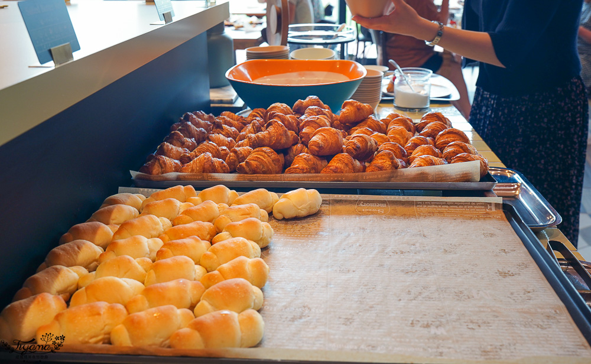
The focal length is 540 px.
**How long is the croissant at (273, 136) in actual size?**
88 millimetres

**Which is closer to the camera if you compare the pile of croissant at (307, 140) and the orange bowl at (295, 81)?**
the pile of croissant

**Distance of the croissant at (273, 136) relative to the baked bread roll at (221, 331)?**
412 millimetres

